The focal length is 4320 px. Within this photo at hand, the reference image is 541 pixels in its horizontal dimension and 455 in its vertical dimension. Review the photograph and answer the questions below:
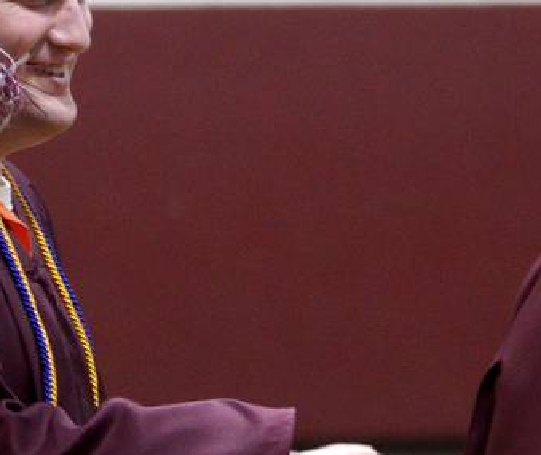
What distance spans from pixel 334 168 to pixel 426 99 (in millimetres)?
362

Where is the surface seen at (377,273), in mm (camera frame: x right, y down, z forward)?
(338, 146, 13655)

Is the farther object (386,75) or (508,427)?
(386,75)

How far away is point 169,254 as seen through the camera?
1348 centimetres

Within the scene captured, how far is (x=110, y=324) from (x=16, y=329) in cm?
812

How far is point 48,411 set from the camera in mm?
5051

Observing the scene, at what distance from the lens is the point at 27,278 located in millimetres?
5528

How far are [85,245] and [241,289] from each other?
20.9 inches

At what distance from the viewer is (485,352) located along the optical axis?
1376 centimetres

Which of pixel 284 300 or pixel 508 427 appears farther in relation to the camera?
pixel 284 300

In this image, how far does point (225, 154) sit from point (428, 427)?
109cm

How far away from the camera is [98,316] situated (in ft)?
44.1

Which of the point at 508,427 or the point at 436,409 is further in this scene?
the point at 436,409

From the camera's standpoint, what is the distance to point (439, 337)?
13.7 metres

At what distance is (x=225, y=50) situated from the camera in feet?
44.0

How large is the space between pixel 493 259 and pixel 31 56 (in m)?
8.35

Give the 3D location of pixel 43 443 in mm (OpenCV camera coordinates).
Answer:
(-261, 248, 4986)

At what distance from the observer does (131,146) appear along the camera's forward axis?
1334 cm

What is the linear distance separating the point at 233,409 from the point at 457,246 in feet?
28.1

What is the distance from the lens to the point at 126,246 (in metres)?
13.4

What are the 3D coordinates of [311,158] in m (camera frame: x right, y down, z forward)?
(0.13, -0.21, 13.55)
